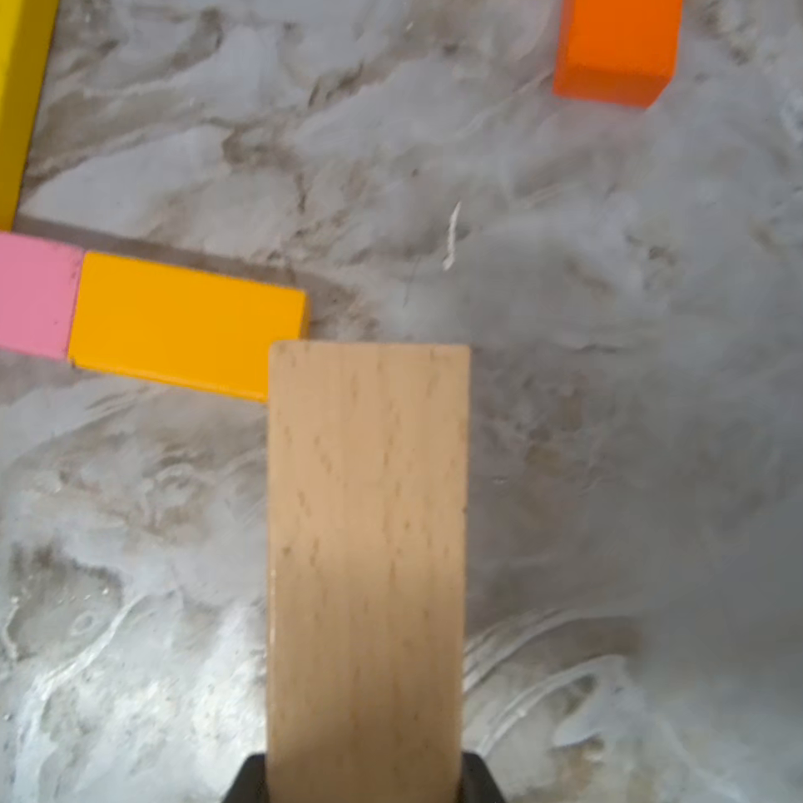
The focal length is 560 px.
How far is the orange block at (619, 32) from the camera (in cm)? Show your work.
Real span ≈ 3.0 cm
Edges: (563, 26), (677, 39)
Apparent span = √((677 − 563)² + (39 − 26)²) = 115 px
Depth = focal length × real span ÷ apparent span = 560 × 3.0 ÷ 115 = 14.6 cm
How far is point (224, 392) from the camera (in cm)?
14.9
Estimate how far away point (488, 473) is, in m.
0.162
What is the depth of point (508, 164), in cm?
16.2
